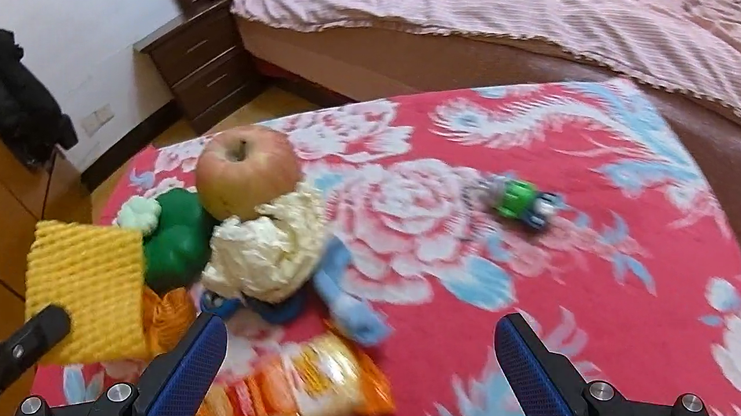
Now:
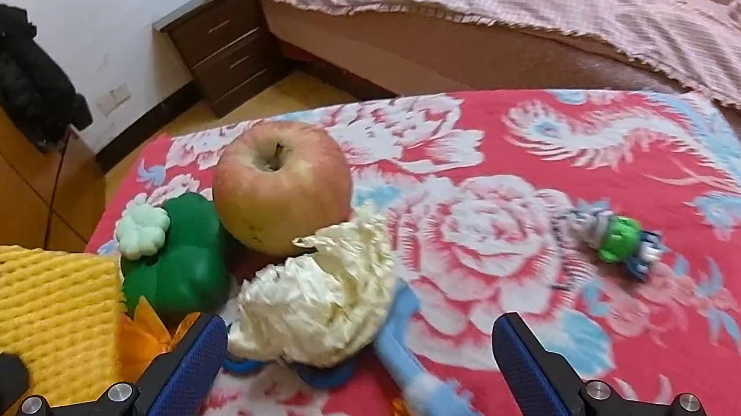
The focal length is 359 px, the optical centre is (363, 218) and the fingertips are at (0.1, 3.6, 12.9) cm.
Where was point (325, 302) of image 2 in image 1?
[273, 245]
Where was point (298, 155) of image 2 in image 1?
[257, 148]
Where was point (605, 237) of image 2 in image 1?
[504, 198]
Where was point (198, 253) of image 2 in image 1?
[184, 231]
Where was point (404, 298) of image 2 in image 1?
[339, 253]
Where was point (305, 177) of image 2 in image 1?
[263, 164]
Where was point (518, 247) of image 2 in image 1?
[433, 211]
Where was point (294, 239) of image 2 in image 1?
[254, 206]
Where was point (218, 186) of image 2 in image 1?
[199, 175]
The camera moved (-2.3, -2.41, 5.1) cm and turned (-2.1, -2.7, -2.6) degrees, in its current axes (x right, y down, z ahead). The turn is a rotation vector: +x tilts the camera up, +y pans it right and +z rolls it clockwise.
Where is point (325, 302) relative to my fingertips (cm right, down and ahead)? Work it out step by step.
Same point in image 1: (273, 245)
Lens distortion: small
Without the rotation = (273, 245) rotated by (2.1, 2.7, 2.6) degrees = (290, 228)
Shift in y = 228 − 302 = -74 px
Pixels from centre = 228 − 218 = 10 px
Depth = (focal length × move down − pixels from centre × move ahead) ÷ shift = (359 × (-2.41) − 10 × 5.1) ÷ (-74) = (-865.19 − 51) ÷ (-74) = -916.19 ÷ (-74) = 12.4 cm
Right of the camera = (x − centre x) × depth ÷ focal length = (325 − 363) × 12.4 ÷ 359 = -1.3 cm
Down from the camera = (y − centre y) × depth ÷ focal length = (302 − 218) × 12.4 ÷ 359 = 2.9 cm
Offset = (right, down, depth) − fingertips = (-1.3, 2.9, 12.4) − (0.1, 3.6, 12.9) = (-1.4, -0.7, -0.5) cm
Between the fingers? yes
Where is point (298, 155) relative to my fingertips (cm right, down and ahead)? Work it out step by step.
Same point in image 1: (257, 148)
Lens distortion: too large to triangulate
Depth ≈ 15.7 cm
Right of the camera = (x − centre x) × depth ÷ focal length = (298 − 363) × 15.7 ÷ 359 = -2.8 cm
Down from the camera = (y − centre y) × depth ÷ focal length = (155 − 218) × 15.7 ÷ 359 = -2.8 cm
Offset = (right, down, depth) − fingertips = (-2.8, -2.8, 15.7) − (0.1, 3.6, 12.9) = (-2.9, -6.4, 2.8) cm
Between the fingers? no
